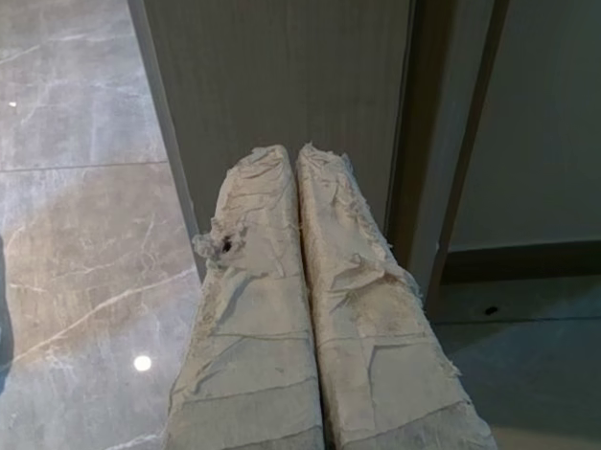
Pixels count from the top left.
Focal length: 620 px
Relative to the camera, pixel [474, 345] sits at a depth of 0.89 meters.
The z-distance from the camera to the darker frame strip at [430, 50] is 0.46 meters.
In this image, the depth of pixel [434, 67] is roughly 0.47 meters.
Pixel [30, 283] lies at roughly 0.97 meters from the camera.
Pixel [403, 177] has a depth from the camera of 0.56 meters.
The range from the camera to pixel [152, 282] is 0.96 meters.
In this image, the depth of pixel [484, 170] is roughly 0.78 meters.
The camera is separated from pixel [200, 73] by 0.45 meters.
